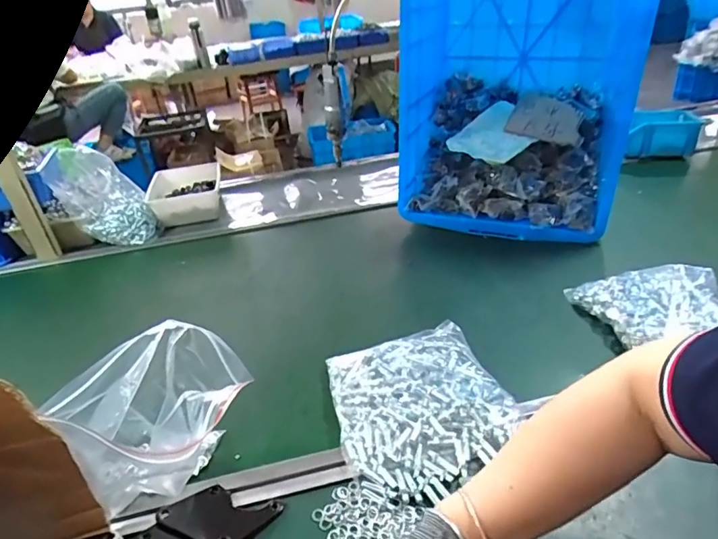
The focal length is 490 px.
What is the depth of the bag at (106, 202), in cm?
104.3
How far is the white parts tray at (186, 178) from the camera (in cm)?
114.4
